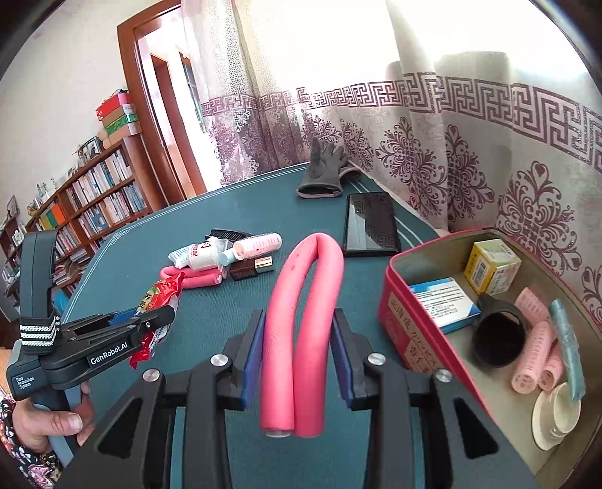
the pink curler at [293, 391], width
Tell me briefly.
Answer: The estimated width of the pink curler at [293, 391] is 30 millimetres.
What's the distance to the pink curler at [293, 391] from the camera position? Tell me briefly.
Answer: In camera coordinates, the pink curler at [293, 391] has a depth of 88 millimetres.
